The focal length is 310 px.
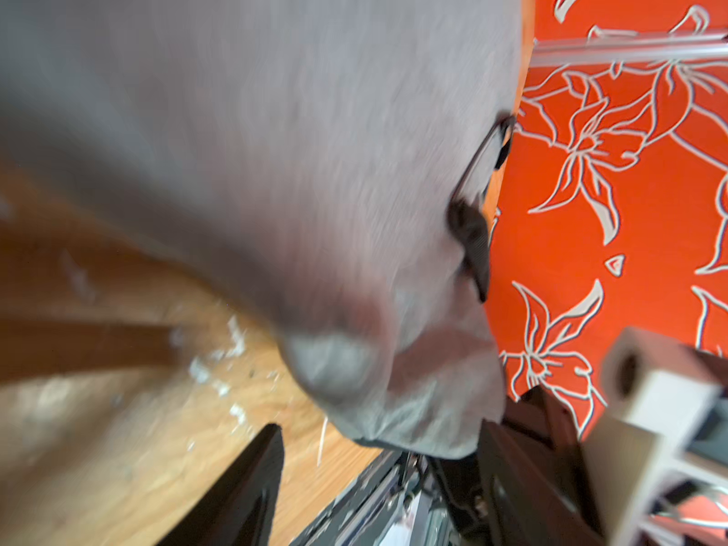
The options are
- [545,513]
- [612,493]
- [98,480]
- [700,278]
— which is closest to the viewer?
[545,513]

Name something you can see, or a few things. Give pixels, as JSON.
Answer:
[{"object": "rounded bulge", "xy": [331, 364]}]

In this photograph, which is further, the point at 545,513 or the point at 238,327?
the point at 238,327

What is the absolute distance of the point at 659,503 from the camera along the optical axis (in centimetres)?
12.8

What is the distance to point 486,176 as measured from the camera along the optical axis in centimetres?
25.4

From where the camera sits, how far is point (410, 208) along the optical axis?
15.7 cm

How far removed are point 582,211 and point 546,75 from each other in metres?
0.333

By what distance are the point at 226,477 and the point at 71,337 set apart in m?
0.050

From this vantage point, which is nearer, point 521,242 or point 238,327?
point 238,327

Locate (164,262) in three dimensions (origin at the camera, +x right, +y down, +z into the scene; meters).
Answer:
(-0.059, -0.003, 0.092)

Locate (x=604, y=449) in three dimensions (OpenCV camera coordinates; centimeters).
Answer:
(11.8, 8.1, 14.8)

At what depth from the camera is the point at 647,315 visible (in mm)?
588

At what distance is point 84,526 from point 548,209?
814 mm

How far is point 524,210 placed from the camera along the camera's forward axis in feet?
2.348

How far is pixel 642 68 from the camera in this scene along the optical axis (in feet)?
2.069

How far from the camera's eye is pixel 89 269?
3.05 inches

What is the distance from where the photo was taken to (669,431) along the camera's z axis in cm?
11.3

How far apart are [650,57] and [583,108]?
144 millimetres
